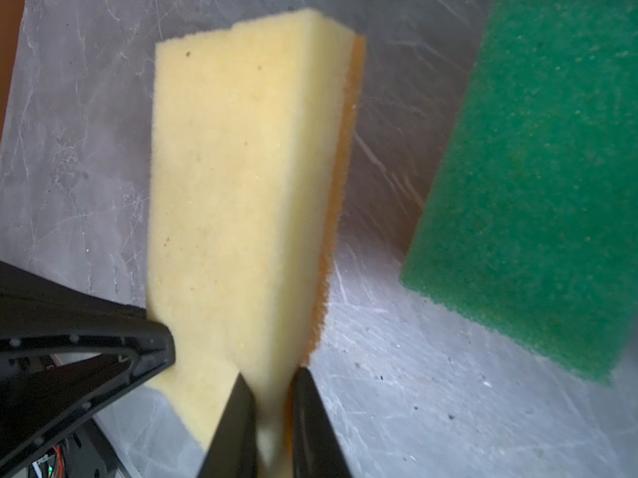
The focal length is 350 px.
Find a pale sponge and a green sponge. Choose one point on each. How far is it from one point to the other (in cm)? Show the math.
Pale sponge: pixel (256, 86), depth ≈ 8.7 cm
Green sponge: pixel (609, 78), depth ≈ 11.1 cm
Offset in the image plane ≈ 11.2 cm
Depth offset = 11.1 - 8.7 = 2.4 cm
Total distance = sqrt(offset in the image plane^2 + depth offset^2) = sqrt(11.2^2 + 2.4^2) = 11.5 cm
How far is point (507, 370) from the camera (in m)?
0.140
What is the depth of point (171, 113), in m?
0.117
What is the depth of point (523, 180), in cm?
12.2
